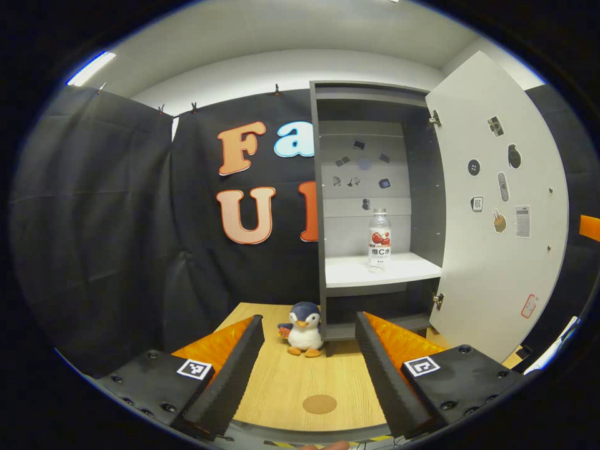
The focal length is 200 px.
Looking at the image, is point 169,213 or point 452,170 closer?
point 452,170

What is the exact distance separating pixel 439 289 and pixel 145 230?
122.3cm

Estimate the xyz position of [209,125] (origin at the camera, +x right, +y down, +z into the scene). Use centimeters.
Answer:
(-54.1, -66.3, 97.4)

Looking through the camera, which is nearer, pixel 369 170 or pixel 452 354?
pixel 452 354

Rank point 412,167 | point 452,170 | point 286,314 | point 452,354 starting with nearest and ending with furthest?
point 452,354 < point 452,170 < point 412,167 < point 286,314

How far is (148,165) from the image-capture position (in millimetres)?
787

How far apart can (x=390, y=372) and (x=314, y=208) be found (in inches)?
35.34

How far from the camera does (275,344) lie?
649 mm

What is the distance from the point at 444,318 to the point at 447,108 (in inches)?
25.42

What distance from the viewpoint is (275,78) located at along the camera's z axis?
922 mm

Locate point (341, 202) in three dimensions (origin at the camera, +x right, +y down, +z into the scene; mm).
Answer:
(154, -97, 743)

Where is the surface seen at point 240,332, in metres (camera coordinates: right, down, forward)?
(-0.042, 0.085, 0.118)

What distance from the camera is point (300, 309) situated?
1.891 feet

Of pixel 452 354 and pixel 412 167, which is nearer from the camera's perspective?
pixel 452 354

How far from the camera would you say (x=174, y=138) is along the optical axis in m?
0.945

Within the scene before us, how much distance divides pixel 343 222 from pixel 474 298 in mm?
546

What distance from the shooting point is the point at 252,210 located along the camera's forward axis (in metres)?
0.988

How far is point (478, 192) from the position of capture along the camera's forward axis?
296 mm

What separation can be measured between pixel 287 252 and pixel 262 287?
272 millimetres

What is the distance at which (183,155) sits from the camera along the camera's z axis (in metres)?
0.961

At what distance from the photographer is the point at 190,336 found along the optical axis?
2.921 ft

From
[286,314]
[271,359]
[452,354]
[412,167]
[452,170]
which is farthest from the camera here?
[286,314]

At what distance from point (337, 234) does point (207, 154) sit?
0.858m
